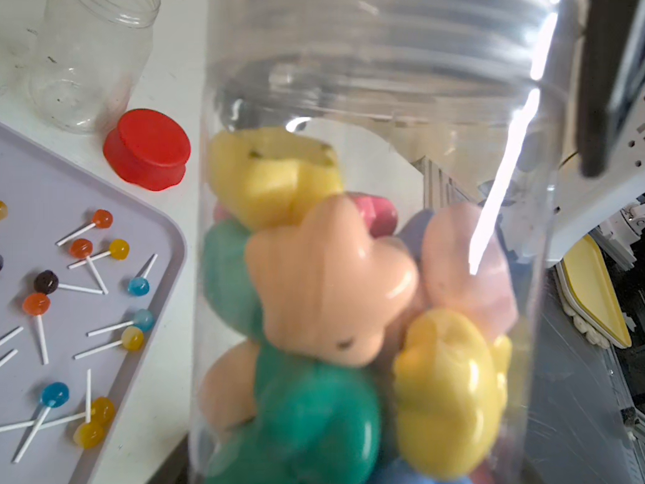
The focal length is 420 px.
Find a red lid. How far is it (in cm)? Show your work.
Pixel: (145, 148)
Edges: (135, 183), (161, 113)
Span in pixels = √((161 − 135)² + (183 − 113)²) = 75 px
Real span ≈ 6.9 cm
Distance = focal length × real span / span in pixels = 420 × 6.9 / 75 = 38.6 cm
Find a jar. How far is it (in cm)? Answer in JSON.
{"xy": [92, 52], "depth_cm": 31.7}
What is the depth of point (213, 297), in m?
0.077
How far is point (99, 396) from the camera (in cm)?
28.0
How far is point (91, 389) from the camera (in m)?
0.278
